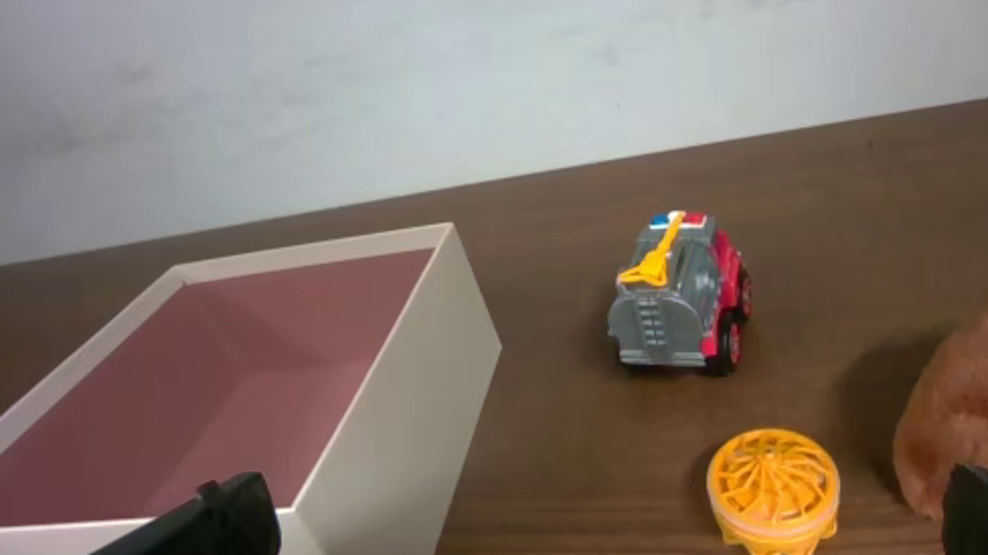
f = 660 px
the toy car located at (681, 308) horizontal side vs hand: Right
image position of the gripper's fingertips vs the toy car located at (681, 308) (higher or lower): Lower
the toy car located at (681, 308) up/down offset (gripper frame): Down: 7.7 cm
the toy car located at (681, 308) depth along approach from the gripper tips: 20.5 cm
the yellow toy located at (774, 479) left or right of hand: Right
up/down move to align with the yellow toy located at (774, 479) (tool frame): Down: 11.5 cm
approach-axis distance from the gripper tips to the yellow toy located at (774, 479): 13.2 cm
